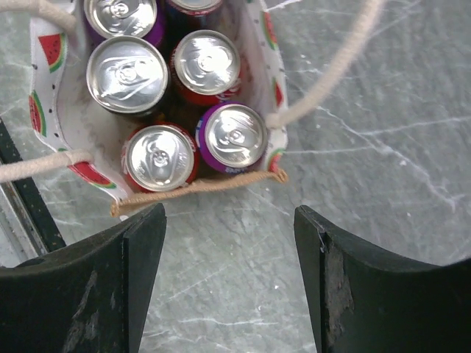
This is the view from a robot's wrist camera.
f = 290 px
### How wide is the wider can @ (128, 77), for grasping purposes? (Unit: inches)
2.2 inches

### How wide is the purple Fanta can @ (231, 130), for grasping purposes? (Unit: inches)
2.4 inches

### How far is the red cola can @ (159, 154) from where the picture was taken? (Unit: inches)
Depth: 9.2 inches.

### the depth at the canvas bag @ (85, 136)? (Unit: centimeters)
About 23.1 centimeters from the camera.

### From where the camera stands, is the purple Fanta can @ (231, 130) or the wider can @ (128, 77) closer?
The nearer one is the wider can.

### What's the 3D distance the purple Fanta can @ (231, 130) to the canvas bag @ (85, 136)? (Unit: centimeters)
It comes to 11.8 centimeters.

